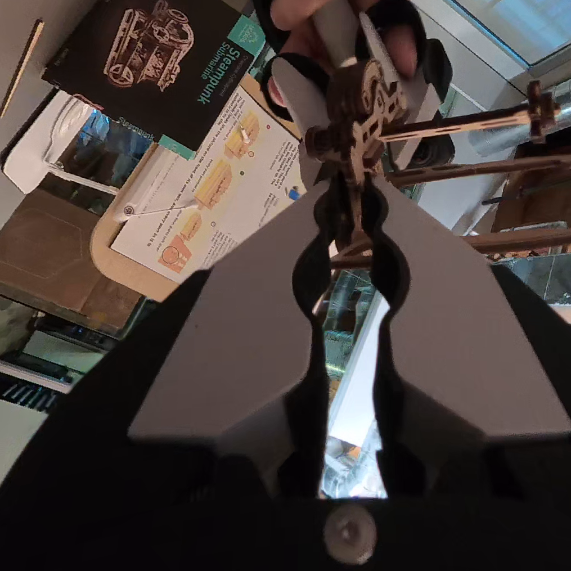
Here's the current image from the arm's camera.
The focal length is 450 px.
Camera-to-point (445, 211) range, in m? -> 3.463 m.
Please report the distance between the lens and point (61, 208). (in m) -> 2.779 m.
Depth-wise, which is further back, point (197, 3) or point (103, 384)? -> Point (197, 3).
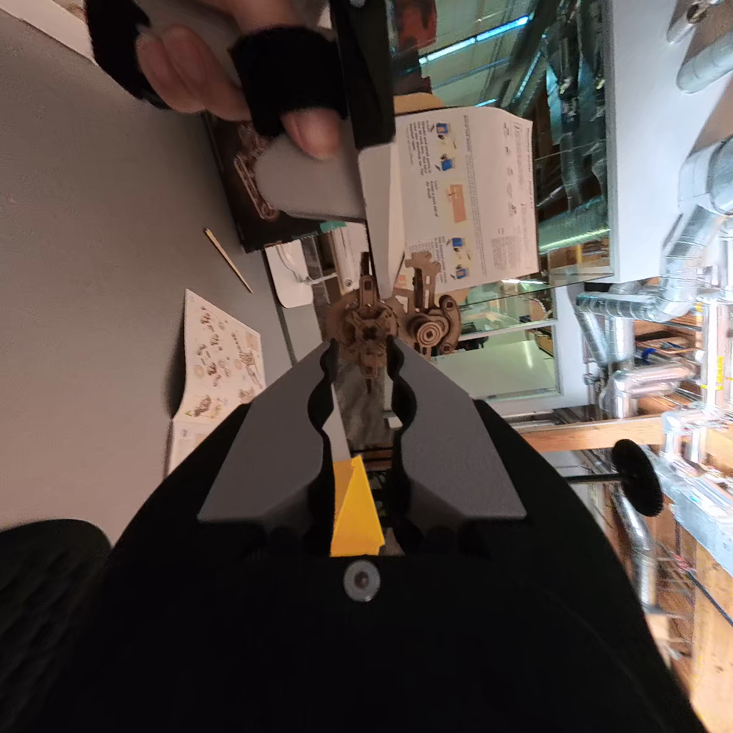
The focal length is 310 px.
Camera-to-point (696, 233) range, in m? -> 2.068 m.
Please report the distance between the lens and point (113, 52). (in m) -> 0.121 m.
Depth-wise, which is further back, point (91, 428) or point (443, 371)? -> Point (443, 371).
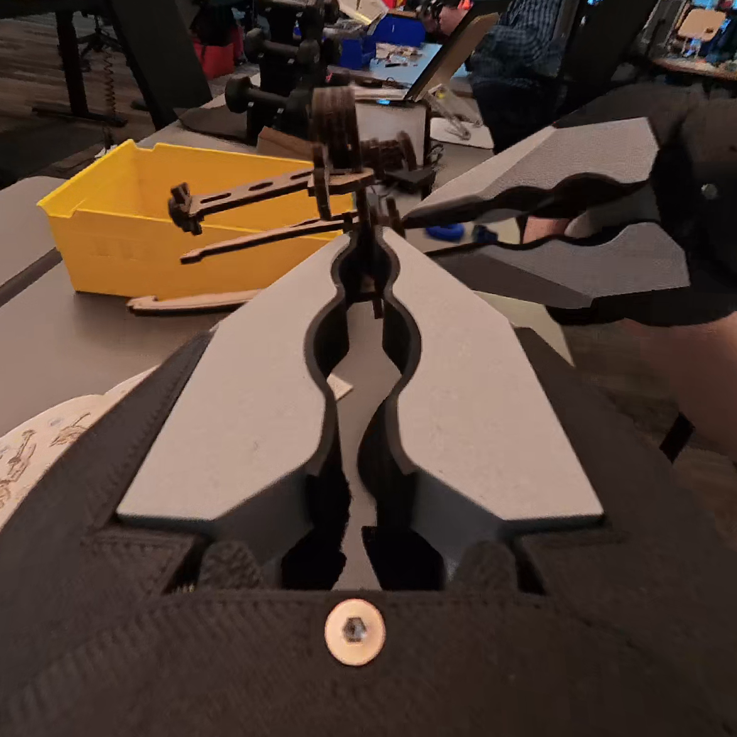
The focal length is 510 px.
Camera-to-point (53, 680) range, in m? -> 0.054 m.
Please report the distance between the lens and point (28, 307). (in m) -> 0.495 m.
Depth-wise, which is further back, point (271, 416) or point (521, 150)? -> Point (521, 150).
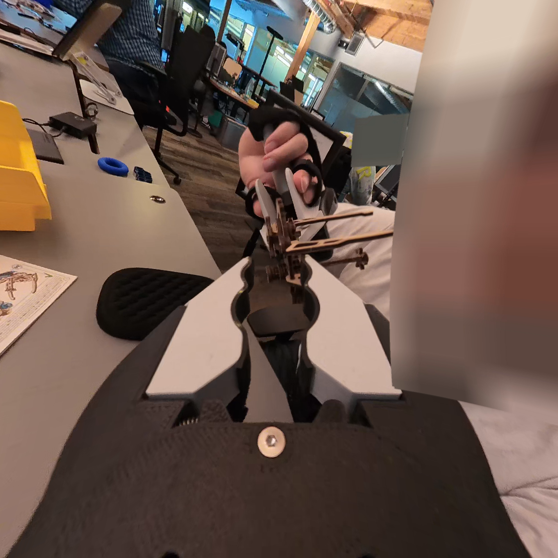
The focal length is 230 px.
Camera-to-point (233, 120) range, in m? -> 3.773 m.
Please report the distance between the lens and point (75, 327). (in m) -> 0.281 m.
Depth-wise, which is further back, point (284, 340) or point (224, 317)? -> Point (284, 340).
